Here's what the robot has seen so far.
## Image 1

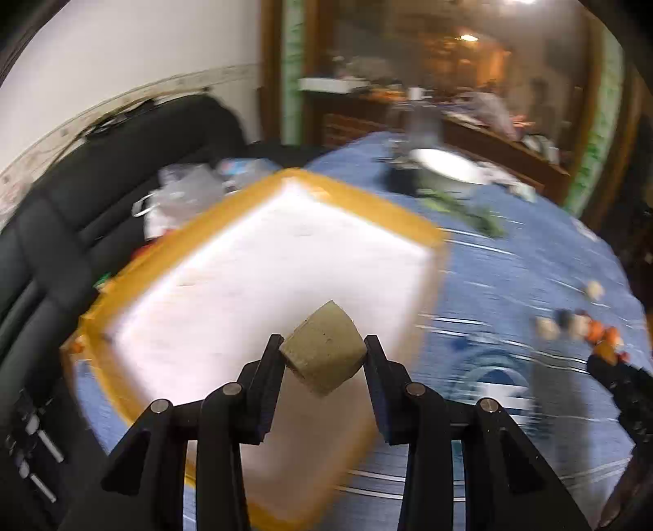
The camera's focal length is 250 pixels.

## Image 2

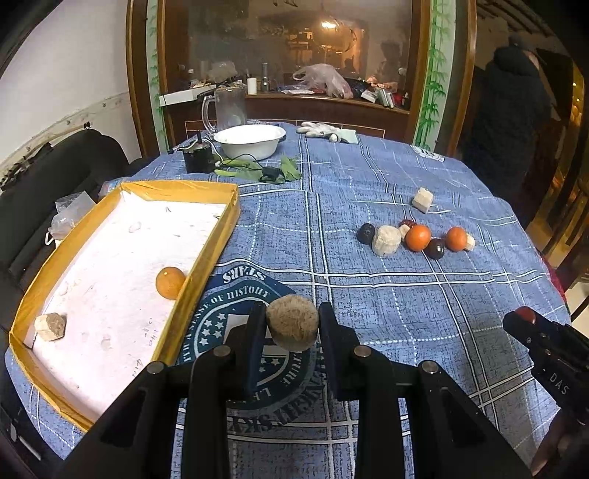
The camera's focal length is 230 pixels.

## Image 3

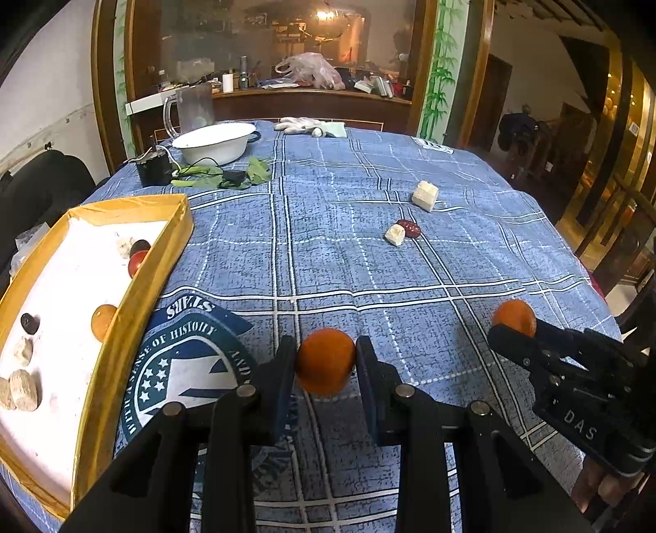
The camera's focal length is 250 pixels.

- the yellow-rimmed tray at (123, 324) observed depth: 5 inches
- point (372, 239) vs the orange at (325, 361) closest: The orange at (325, 361)
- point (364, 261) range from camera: 9 inches
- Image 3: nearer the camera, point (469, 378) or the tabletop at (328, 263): Point (469, 378)
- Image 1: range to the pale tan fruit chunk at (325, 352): 4 inches
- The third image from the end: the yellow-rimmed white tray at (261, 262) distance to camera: 10 inches
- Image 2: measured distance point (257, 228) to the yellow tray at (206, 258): 4 inches
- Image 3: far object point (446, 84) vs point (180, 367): Point (446, 84)
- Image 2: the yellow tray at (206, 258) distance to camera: 8 inches
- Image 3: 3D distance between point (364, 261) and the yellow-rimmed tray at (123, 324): 8 inches
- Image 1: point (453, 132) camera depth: 29 inches
